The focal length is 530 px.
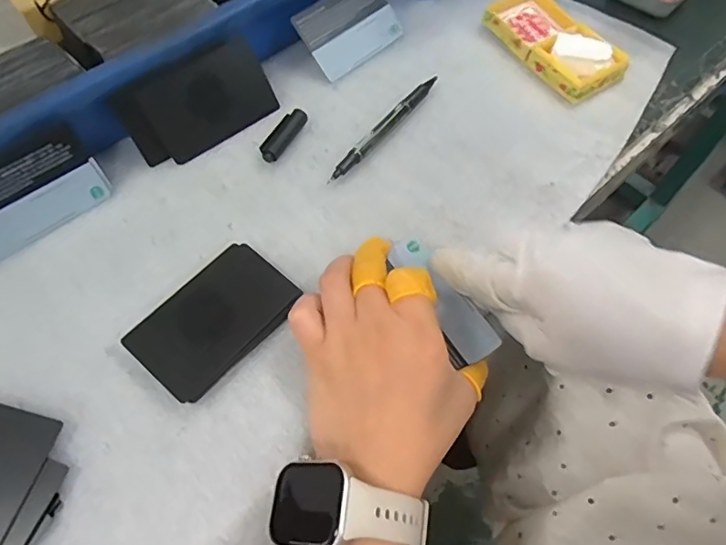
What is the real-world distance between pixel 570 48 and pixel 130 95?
0.309 metres

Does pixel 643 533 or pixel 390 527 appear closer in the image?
pixel 390 527

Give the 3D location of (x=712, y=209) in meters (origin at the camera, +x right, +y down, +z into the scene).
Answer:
(0.882, -0.158, 1.333)

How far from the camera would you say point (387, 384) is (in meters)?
0.255

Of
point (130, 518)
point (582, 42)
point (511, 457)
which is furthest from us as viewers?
point (511, 457)

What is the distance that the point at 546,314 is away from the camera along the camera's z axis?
0.877 feet

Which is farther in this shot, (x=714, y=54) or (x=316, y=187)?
(x=714, y=54)

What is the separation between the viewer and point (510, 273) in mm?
280

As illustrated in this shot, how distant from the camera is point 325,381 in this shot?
0.267 metres

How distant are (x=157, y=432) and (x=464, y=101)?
306 millimetres

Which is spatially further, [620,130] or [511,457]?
[511,457]

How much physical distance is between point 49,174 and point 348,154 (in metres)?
0.184

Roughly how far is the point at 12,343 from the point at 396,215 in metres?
0.236

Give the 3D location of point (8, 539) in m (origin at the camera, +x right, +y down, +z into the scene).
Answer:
(-0.164, 0.123, 0.244)

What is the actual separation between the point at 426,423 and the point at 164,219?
21.1 cm

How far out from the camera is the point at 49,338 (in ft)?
0.981

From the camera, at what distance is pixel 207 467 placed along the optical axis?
269 mm

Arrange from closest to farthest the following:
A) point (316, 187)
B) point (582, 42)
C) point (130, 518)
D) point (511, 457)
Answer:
1. point (130, 518)
2. point (316, 187)
3. point (582, 42)
4. point (511, 457)

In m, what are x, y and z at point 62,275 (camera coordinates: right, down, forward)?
(-0.182, 0.002, 0.320)

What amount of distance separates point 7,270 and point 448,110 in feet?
1.017

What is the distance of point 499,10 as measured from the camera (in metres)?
0.441

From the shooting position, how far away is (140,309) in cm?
30.9

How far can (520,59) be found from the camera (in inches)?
16.37
